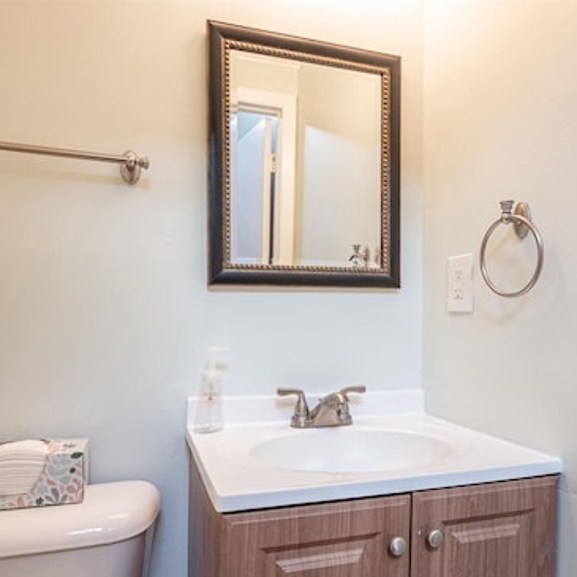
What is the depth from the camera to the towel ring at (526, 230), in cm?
94.2
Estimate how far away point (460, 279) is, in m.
1.167
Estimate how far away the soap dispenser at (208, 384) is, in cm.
112.3
